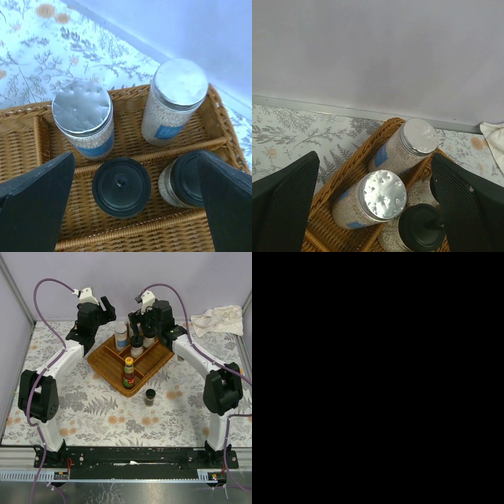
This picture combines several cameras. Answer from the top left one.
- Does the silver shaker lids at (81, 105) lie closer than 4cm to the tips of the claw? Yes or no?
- no
